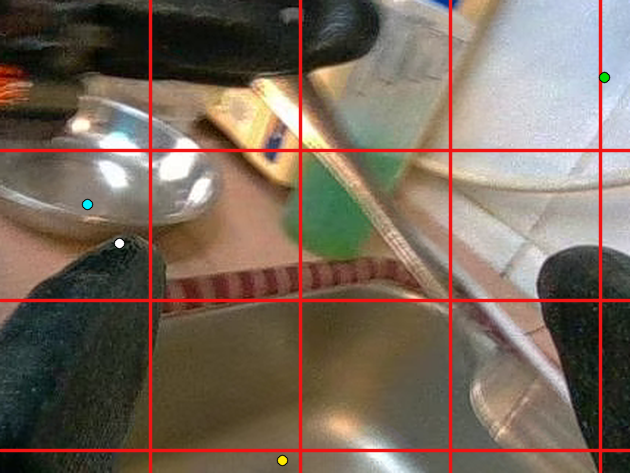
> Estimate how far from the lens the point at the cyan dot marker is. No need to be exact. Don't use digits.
Thirteen inches.
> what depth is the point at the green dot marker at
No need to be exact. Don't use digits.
Seventeen inches.
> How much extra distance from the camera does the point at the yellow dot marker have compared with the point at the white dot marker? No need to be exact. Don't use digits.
Thirteen inches.
